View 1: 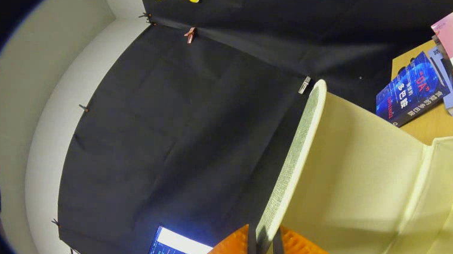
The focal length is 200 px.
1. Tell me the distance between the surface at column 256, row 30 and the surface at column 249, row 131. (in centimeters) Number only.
64.0
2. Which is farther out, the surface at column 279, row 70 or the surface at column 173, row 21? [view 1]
surface at column 173, row 21
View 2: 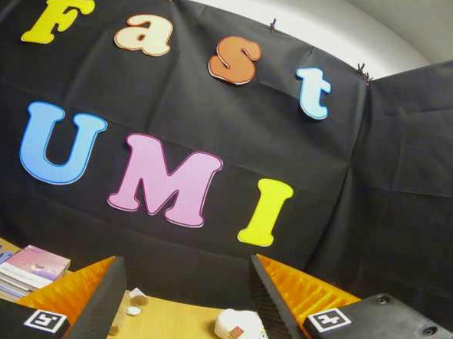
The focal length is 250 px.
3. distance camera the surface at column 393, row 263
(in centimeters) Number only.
74.1
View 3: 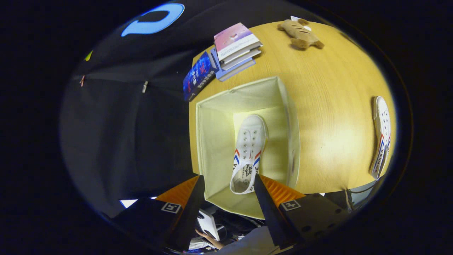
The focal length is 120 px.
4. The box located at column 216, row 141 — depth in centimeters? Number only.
31.0
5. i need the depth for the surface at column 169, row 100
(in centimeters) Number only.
89.0
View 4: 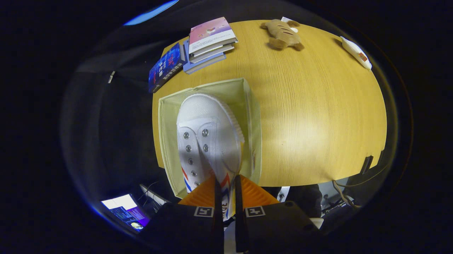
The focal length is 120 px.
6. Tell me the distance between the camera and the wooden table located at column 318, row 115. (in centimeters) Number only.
20.9
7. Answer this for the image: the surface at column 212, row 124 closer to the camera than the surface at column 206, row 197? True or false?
False.
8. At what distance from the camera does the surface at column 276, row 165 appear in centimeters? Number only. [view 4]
27.5
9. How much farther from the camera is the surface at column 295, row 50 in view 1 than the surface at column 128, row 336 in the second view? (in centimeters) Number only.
44.5
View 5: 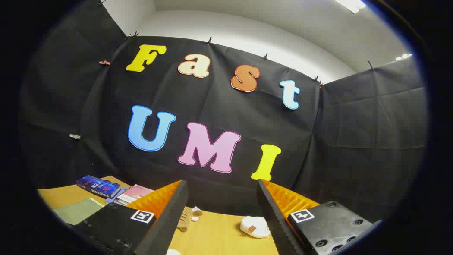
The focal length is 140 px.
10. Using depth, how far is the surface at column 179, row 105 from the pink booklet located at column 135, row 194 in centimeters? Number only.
71.5
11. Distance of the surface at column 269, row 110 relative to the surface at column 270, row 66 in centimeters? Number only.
47.9
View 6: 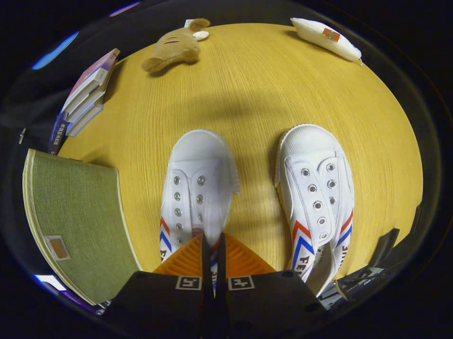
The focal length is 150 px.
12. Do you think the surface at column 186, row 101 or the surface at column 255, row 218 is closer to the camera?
surface at column 255, row 218
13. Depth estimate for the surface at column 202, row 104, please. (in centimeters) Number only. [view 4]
12.2
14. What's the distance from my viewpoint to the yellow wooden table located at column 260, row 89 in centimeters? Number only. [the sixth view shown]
19.9
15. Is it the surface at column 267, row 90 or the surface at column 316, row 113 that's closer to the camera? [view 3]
surface at column 267, row 90
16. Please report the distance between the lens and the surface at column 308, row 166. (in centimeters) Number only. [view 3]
24.9
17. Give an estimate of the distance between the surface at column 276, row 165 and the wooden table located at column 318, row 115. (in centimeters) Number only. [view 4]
17.8
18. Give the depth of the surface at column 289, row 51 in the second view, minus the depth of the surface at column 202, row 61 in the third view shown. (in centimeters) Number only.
61.2
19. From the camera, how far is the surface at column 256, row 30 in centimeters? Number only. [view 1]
96.0
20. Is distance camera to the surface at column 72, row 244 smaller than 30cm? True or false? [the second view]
False.
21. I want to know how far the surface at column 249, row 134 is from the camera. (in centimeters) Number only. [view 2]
95.6
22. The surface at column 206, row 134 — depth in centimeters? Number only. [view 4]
12.1
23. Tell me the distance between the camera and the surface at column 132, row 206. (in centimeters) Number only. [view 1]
86.3
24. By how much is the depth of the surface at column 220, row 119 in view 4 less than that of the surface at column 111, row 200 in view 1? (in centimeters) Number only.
75.7
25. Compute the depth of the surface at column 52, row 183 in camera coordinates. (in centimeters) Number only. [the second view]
78.1
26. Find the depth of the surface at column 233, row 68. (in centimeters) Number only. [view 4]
28.8
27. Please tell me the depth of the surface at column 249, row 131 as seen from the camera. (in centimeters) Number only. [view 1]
95.1
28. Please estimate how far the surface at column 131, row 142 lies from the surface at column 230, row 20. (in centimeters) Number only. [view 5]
237.1
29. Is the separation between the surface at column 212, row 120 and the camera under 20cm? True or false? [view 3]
False.
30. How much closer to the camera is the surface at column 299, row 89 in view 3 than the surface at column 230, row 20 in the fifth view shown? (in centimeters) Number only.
138.6
